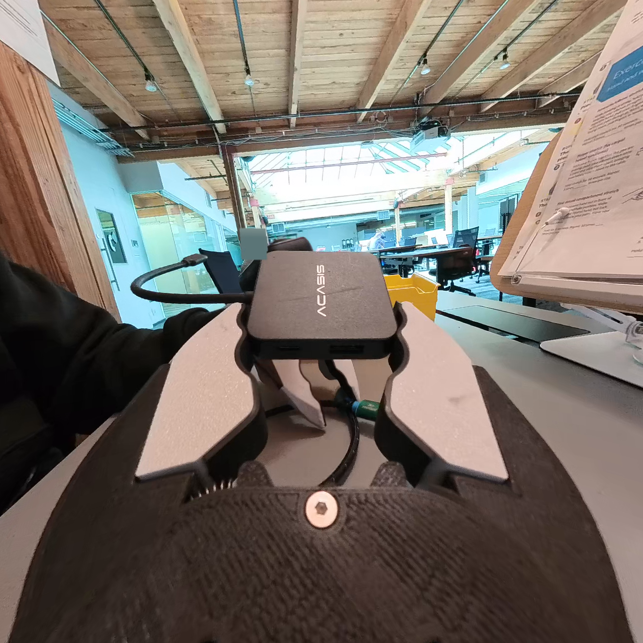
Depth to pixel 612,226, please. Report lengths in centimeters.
Pixel 612,226 lies at roughly 26.4 centimeters from the camera.
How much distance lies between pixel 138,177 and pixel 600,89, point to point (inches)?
Pixel 138,177 and pixel 600,89 sit about 238.3 inches from each other.
